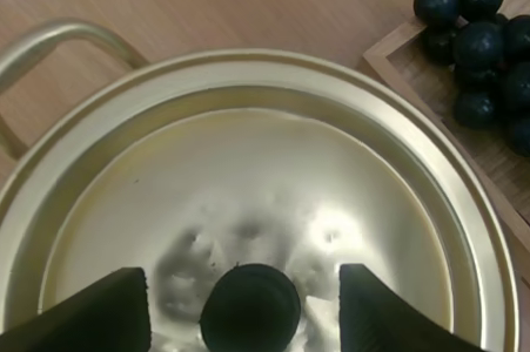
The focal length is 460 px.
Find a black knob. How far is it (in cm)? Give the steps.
Pixel: (252, 317)
Opposite edges: (209, 296), (293, 337)
Apparent size = √((293 - 209)² + (337 - 296)²) = 93 px
True size ≈ 2.5 cm
Distance from the camera = focal length × true size / apparent size = 460 × 2.5 / 93 = 12.4 cm
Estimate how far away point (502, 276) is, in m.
0.150
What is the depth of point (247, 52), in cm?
15.3
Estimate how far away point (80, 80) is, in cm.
22.7
